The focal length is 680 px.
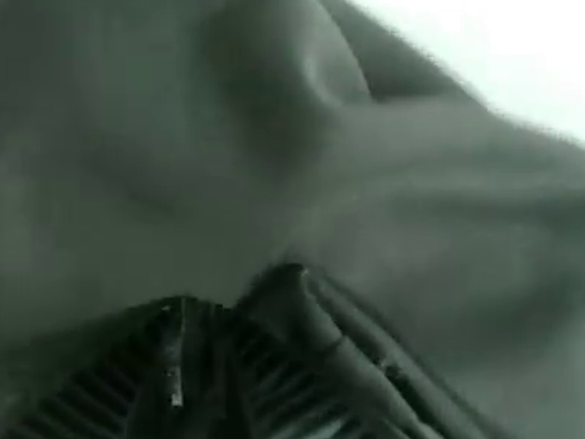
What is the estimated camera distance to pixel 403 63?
0.130 metres

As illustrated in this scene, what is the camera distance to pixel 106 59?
126 mm

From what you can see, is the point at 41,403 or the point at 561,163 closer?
the point at 41,403

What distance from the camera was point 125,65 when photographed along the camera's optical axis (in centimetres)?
12.7

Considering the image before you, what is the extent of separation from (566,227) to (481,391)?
0.124 ft

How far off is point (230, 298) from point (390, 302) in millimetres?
33

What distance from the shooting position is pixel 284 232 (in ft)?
0.444

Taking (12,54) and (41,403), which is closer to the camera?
(41,403)

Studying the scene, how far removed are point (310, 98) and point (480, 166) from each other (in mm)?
36

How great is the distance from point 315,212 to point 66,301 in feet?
0.176

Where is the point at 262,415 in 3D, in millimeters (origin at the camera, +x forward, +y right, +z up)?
(98, -4, -29)

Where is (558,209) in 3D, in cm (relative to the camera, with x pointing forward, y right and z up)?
(13.9, 5.2, 0.2)

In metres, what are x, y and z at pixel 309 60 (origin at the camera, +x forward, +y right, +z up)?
(0.124, 0.003, 0.029)

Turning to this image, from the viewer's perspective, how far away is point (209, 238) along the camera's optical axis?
136mm

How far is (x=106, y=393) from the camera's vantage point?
0.100 meters

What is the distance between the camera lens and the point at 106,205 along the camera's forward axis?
0.133m

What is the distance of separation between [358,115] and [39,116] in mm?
61

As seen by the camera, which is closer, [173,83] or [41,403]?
[41,403]

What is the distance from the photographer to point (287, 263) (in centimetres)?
13.7

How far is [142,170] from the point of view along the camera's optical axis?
0.132 metres
